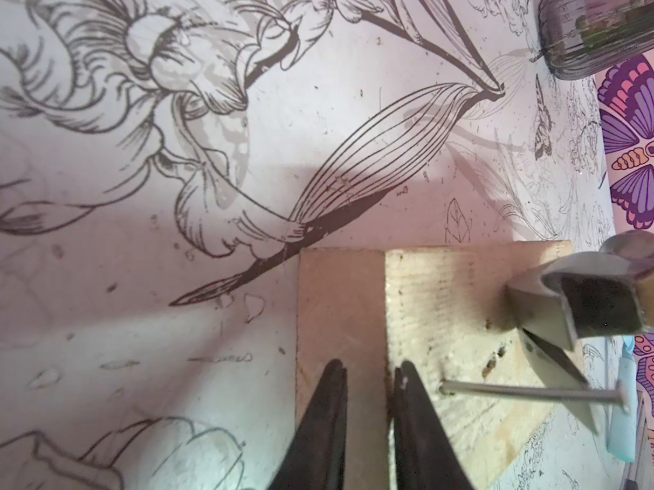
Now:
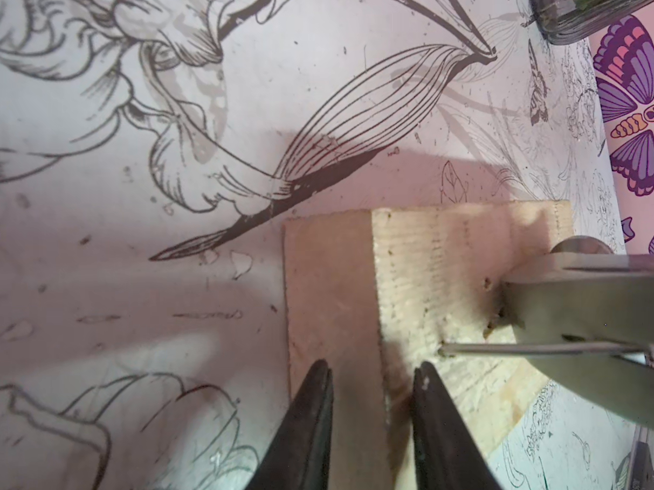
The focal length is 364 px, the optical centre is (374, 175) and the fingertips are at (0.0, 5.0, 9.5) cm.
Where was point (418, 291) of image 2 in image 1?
[424, 330]
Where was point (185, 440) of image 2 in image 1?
[192, 484]
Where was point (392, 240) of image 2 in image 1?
[402, 281]
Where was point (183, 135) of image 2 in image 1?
[207, 182]
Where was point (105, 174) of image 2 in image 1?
[133, 222]
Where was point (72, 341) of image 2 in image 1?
[94, 387]
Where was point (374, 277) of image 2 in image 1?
[385, 316]
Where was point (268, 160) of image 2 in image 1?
[284, 204]
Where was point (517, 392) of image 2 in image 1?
[512, 432]
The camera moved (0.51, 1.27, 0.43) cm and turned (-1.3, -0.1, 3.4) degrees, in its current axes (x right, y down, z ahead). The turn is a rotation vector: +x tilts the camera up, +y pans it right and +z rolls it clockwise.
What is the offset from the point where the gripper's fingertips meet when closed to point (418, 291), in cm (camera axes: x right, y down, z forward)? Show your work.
Match in image 1: (424, 330)
Lens distortion: small, but non-square pixels can throw off triangulation
Depth by eye ~ 10.5 cm
Right of the camera ~ 1.3 cm
Down from the camera ~ 3.1 cm
Offset = (right, down, depth) - fingertips = (1.3, 3.1, 10.5) - (0.0, 5.0, 9.5) = (1.3, -1.9, 1.0) cm
If I closed now, would that point be between the fingertips? no
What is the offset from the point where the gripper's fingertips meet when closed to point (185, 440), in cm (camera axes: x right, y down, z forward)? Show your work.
Match in image 1: (192, 484)
Lens distortion: small, but non-square pixels can throw off triangulation
Depth by eye ~ 9.2 cm
Right of the camera ~ -4.8 cm
Down from the camera ~ 6.3 cm
Offset = (right, down, depth) - fingertips = (-4.8, 6.3, 9.2) - (0.0, 5.0, 9.5) = (-4.8, 1.3, -0.3) cm
If I closed now, would that point be between the fingertips? maybe
